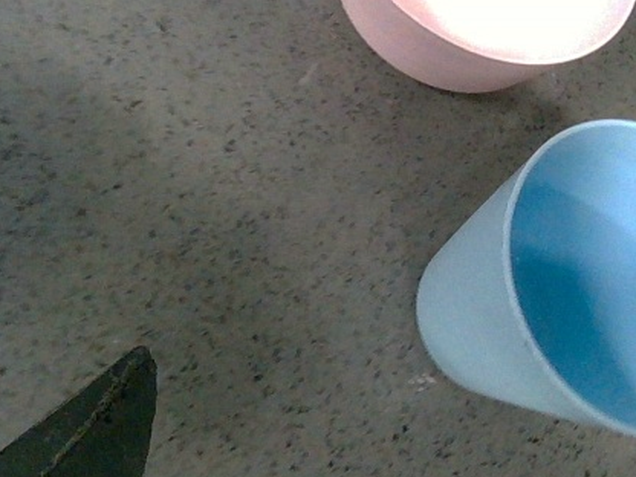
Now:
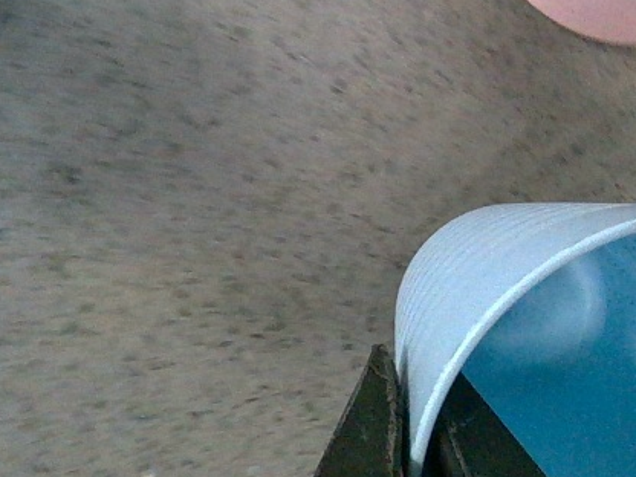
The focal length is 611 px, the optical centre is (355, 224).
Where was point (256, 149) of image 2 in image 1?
[157, 206]
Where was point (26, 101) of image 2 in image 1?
out of view
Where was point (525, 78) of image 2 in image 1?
[392, 127]
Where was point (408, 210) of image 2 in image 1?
[302, 249]
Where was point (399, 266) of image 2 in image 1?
[298, 300]
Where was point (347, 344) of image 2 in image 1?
[258, 375]
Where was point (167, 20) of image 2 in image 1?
[64, 97]
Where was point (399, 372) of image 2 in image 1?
on the gripper
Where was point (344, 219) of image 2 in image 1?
[245, 262]
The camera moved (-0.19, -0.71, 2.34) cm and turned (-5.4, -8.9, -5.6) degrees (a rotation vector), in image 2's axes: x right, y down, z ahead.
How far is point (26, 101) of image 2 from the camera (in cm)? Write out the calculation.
Match in image 1: out of view, so can't triangulate
Depth ≈ 17.7 cm
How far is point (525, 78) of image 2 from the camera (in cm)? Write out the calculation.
Match in image 1: (392, 127)
Lens distortion: small
Without the rotation = (392, 127) rotated by (5.4, 8.9, 5.6) degrees = (503, 73)
Shift in x = 503 - 525 = -22 px
Pixels from centre = 503 - 355 = 148 px
Depth = (focal length · move right - pixels from centre · move ahead) / shift = (611 · (-0.19) - 148 · 2.34) / (-22) = (-116.09 - 346.32) / (-22) = -462.41 / (-22) = 21.0 cm
